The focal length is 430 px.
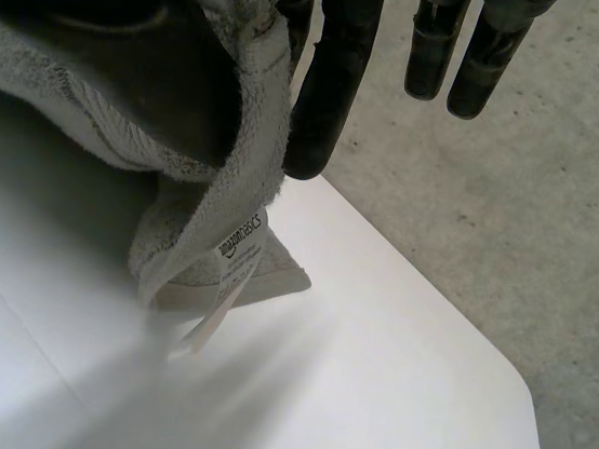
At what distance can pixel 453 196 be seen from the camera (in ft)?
2.094

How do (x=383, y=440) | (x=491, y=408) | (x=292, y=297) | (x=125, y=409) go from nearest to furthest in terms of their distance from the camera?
1. (x=125, y=409)
2. (x=383, y=440)
3. (x=292, y=297)
4. (x=491, y=408)

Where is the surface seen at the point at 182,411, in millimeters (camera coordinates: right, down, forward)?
(-65, 104, 238)

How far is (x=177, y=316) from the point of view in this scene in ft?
0.922

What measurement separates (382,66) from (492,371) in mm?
465

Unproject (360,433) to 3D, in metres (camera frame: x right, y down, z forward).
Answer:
(0.045, 0.154, 0.316)

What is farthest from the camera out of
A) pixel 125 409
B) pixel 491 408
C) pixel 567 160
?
pixel 567 160

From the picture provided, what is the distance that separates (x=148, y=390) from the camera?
0.767 ft

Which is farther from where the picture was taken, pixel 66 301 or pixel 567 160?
pixel 567 160

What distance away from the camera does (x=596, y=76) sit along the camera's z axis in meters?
0.540

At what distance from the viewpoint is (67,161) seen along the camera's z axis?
12.51 inches

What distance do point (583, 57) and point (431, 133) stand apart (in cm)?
20.9

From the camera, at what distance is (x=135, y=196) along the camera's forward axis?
1.107ft

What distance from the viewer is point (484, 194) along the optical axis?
620 mm

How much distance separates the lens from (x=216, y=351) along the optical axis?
0.284 metres

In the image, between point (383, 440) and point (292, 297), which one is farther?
point (292, 297)

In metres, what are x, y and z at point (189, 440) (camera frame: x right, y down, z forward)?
(-0.059, 0.116, 0.229)

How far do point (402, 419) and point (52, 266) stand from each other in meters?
0.295

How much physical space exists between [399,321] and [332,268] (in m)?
0.101

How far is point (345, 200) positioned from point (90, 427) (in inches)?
21.51

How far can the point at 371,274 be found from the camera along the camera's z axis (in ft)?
1.792
